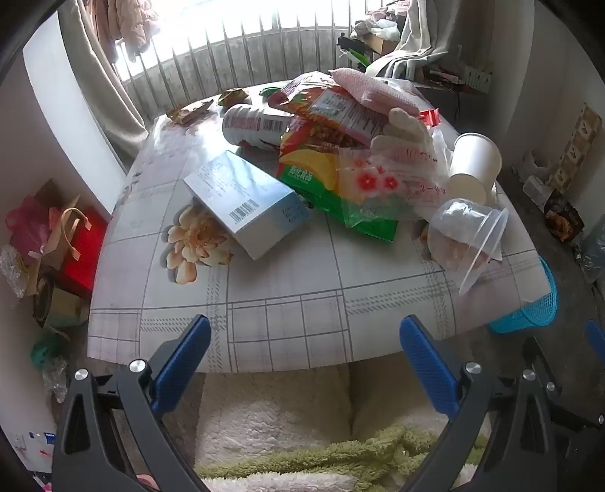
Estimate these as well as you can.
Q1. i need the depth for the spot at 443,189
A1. Depth: 212 millimetres.

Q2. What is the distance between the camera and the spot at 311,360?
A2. 180 millimetres, roughly.

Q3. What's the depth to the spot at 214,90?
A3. Estimated at 1616 millimetres.

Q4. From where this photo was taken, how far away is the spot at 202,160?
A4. It's roughly 327 millimetres from the lens.

